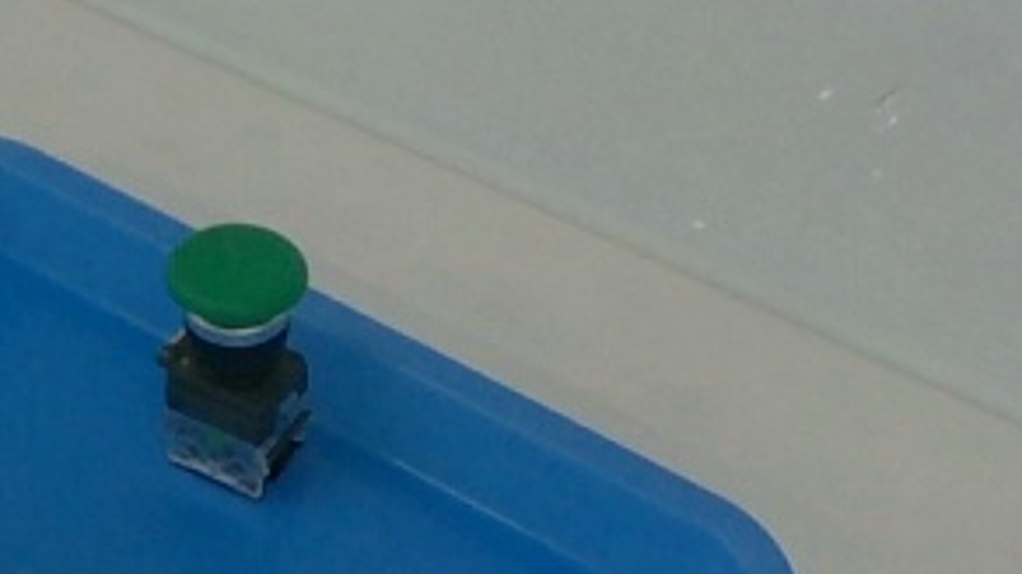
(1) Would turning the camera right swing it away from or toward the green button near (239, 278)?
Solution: away from
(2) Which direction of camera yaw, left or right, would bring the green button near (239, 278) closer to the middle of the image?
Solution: left
